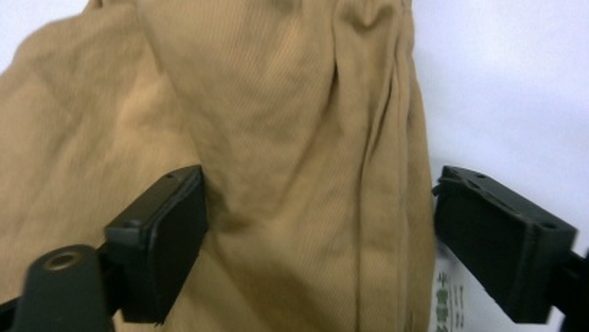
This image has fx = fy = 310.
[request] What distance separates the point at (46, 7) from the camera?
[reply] 12.5 centimetres.
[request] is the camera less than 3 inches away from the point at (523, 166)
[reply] no
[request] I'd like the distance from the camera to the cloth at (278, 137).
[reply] The cloth at (278, 137) sits about 9.8 centimetres away.
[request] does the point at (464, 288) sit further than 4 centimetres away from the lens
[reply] yes
